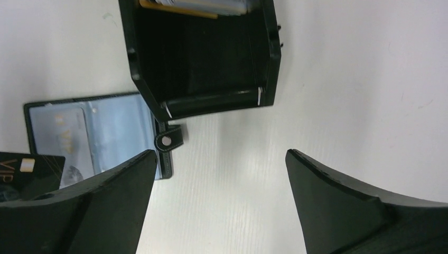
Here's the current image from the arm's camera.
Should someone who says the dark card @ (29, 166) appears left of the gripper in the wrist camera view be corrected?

no

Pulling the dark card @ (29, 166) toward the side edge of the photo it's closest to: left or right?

left

